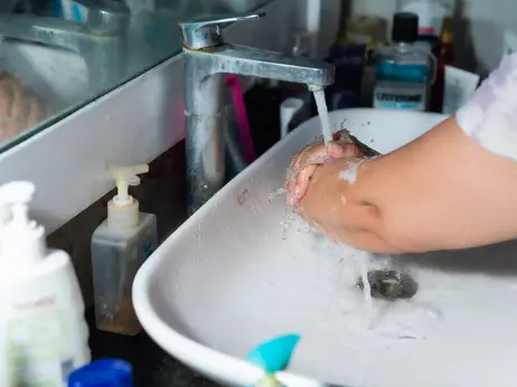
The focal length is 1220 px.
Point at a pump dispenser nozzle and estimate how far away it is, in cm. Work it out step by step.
Position in the image: (122, 199)
Edges: (120, 226), (129, 166)
Apparent size = sqrt((129 - 120)^2 + (226 - 166)^2) = 61 px
True size: about 6.4 cm
Depth = focal length * true size / apparent size = 1220 * 6.4 / 61 = 128.0 cm
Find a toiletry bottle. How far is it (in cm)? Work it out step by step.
Position in the image: (121, 254)
Edges: (112, 330), (130, 167)
Apparent size = sqrt((130 - 112)^2 + (330 - 167)^2) = 164 px
True size: about 17.2 cm
Depth = focal length * true size / apparent size = 1220 * 17.2 / 164 = 128.0 cm
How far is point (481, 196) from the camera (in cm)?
107.3
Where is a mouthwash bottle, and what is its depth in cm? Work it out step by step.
Position in the image: (403, 68)
Edges: (401, 109), (406, 12)
Apparent size = sqrt((406 - 401)^2 + (109 - 12)^2) = 97 px
True size: about 14.5 cm
Depth = focal length * true size / apparent size = 1220 * 14.5 / 97 = 182.4 cm
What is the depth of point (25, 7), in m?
1.412
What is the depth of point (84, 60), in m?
1.366
